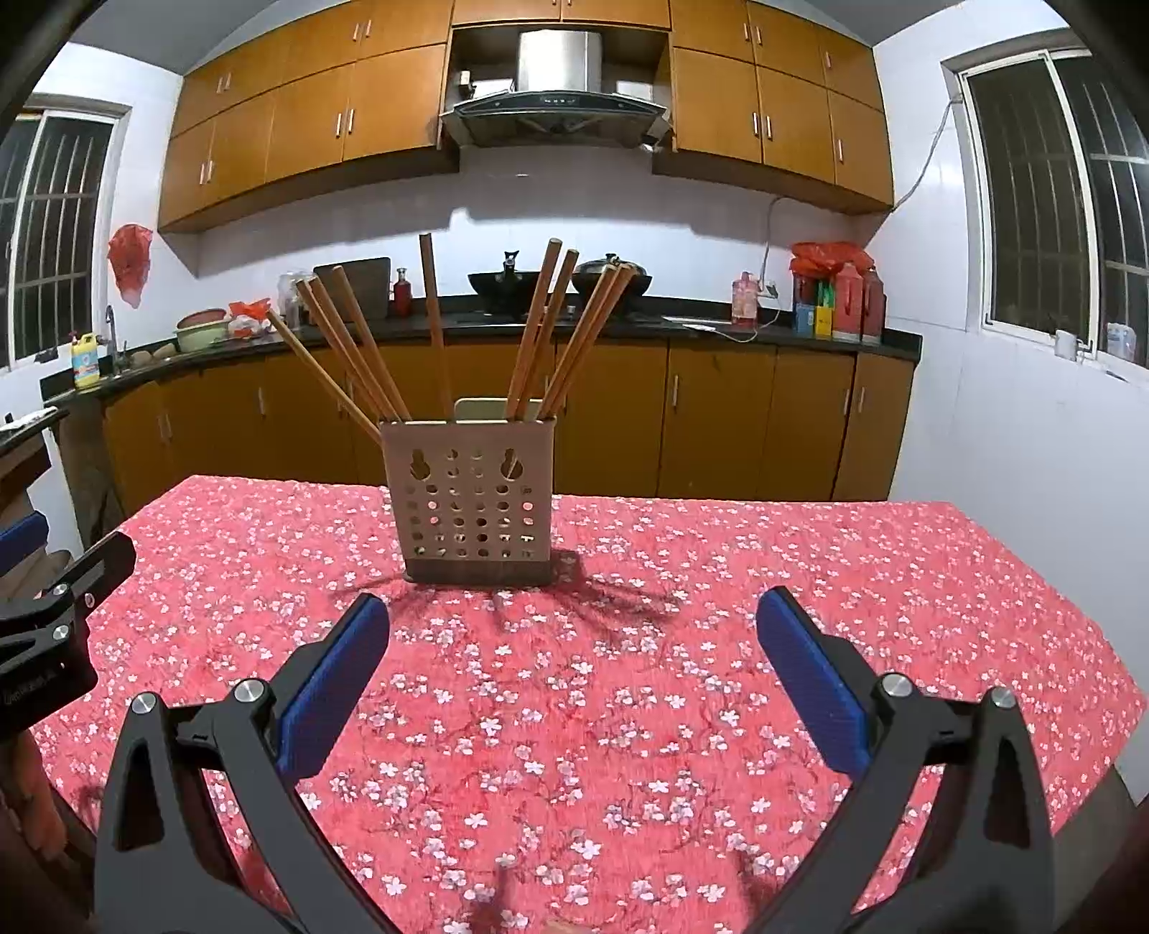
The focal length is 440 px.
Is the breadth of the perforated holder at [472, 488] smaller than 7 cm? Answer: no
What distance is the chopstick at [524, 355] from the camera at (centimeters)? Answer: 27.0 cm
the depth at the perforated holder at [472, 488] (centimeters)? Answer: 32.3 cm
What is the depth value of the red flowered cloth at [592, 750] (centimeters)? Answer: 21.1 cm
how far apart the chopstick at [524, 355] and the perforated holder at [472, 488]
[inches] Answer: 4.3 in
